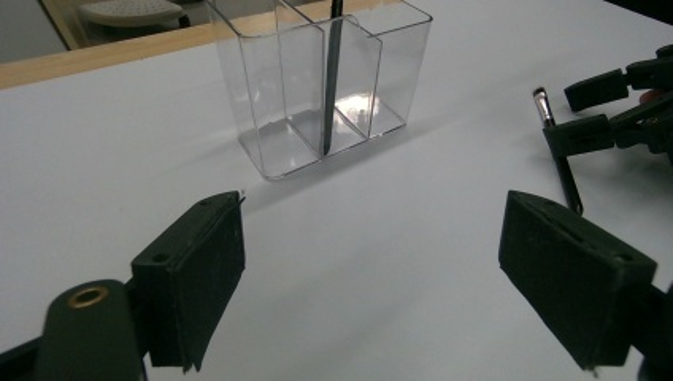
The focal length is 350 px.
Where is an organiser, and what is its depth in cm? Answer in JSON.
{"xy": [321, 70], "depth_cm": 19.6}
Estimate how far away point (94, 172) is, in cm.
23.8
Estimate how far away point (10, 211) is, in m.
0.214
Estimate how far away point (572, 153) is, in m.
0.245
